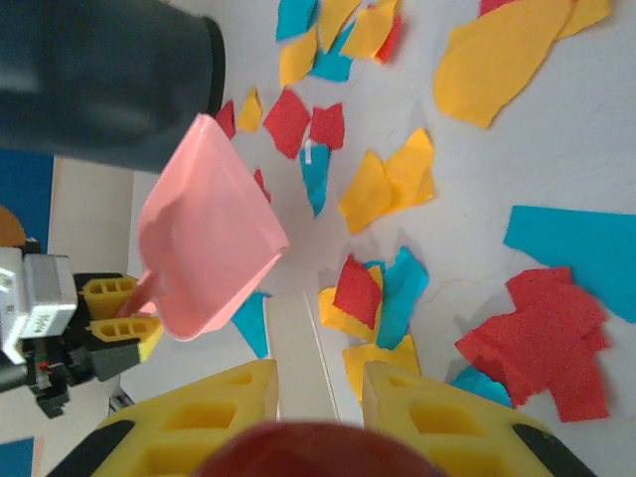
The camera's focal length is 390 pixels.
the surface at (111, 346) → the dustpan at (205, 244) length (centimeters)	10
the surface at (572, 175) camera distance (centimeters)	19
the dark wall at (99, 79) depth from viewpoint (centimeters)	41
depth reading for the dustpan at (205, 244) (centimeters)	31
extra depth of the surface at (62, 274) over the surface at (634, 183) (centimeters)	8
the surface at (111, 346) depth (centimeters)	29
